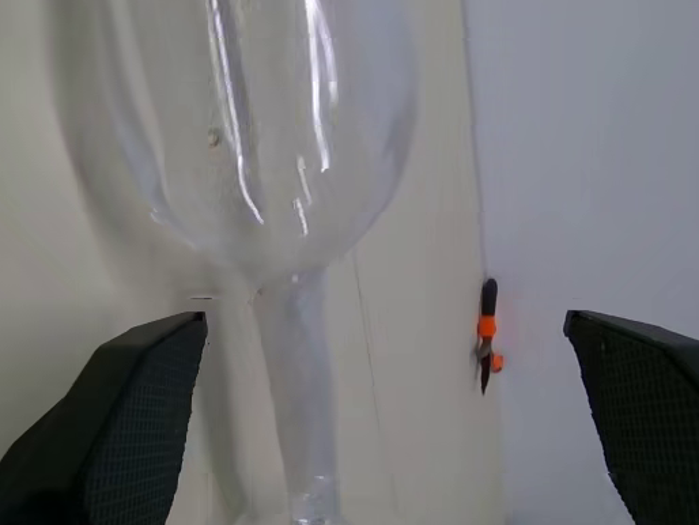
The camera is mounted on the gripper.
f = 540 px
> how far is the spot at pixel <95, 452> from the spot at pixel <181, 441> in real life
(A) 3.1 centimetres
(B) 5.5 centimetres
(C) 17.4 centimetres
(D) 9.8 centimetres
(A)
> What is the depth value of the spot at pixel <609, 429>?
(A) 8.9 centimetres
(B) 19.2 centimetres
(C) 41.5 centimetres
(A)
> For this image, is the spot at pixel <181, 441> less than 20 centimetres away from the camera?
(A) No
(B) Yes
(B)
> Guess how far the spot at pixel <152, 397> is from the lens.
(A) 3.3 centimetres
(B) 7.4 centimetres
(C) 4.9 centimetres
(B)
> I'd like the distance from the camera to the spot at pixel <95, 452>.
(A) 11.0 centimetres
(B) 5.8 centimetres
(B)
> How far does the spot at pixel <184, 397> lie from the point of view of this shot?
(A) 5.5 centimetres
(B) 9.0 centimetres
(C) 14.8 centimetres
(B)
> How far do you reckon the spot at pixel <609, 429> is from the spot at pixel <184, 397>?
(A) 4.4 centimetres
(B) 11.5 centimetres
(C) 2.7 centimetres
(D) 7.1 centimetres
(D)
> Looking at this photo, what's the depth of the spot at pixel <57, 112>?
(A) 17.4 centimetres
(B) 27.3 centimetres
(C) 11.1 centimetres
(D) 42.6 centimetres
(C)
